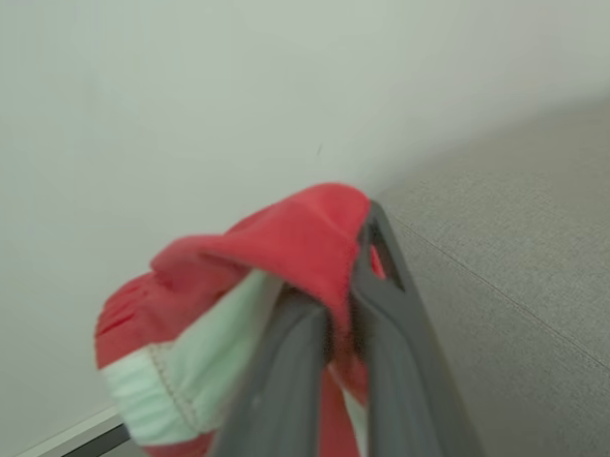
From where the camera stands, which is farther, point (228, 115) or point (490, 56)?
point (490, 56)

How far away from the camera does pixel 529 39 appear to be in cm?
86.9

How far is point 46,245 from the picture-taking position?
1.743 feet

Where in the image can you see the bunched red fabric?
[224, 305]

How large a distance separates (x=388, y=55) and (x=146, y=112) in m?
0.348

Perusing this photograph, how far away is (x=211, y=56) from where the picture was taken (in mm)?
541

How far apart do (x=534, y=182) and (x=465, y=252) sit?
15.7 centimetres

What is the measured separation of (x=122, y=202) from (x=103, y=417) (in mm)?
311

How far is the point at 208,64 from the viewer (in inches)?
21.37

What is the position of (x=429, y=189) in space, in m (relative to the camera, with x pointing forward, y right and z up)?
(0.637, 0.160, 0.050)

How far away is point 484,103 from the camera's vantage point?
88.0cm

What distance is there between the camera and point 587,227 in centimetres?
54.2

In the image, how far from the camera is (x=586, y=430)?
437 millimetres

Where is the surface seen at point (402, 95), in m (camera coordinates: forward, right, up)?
(0.743, 0.147, 0.200)

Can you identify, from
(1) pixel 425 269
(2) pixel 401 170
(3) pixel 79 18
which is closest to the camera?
(3) pixel 79 18

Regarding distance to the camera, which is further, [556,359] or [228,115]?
[228,115]

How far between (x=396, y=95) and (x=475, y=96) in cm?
20.4

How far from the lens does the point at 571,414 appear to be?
0.448 m
